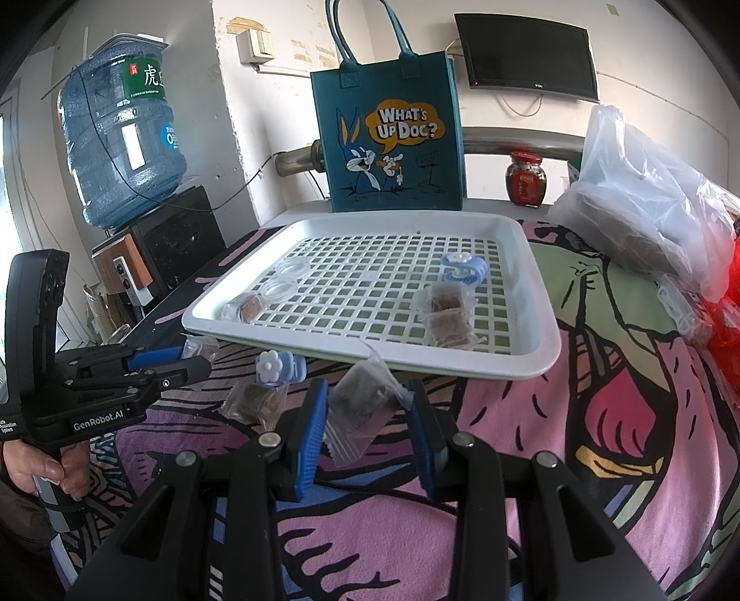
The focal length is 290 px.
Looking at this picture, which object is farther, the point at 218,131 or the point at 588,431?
the point at 218,131

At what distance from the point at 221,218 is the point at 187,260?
15.5 centimetres

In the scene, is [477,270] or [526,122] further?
[526,122]

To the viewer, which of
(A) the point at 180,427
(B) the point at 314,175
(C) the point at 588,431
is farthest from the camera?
(B) the point at 314,175

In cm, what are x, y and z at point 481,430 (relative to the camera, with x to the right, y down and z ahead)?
(6.7, 6.9, 14.6)

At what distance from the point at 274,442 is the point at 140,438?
0.642ft

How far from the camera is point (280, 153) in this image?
59.0 centimetres

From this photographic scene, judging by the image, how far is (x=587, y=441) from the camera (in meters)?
0.117

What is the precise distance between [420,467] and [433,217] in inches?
12.44

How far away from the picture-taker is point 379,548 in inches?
4.00

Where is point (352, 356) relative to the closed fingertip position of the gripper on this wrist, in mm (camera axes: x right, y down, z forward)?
(-9, -11, 34)

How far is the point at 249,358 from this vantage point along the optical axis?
22.9cm

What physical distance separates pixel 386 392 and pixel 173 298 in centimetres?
38.4

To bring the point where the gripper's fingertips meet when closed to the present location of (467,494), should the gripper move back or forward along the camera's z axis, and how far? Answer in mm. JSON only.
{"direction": "back", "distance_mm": 75}

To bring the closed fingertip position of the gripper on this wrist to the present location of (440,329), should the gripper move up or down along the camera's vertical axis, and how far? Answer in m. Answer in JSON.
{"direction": "up", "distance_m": 0.025}

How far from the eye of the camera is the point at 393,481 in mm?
131

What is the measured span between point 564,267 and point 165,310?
1.672 feet

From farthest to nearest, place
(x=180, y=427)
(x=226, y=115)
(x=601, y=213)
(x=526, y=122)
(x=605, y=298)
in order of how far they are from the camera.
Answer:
(x=526, y=122) > (x=226, y=115) > (x=601, y=213) > (x=605, y=298) > (x=180, y=427)

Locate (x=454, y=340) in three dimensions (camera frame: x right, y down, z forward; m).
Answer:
(0.055, 0.018, 0.172)

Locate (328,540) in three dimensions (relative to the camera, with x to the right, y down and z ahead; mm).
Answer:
(-19, 114, 107)

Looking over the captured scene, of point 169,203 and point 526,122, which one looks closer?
point 169,203

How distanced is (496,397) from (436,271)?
147 mm

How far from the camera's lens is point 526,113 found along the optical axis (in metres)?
1.039

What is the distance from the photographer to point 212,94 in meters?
0.394

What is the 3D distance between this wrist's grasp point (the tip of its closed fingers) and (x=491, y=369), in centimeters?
6.6

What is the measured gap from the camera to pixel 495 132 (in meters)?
0.433

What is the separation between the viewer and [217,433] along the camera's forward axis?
6.60 inches
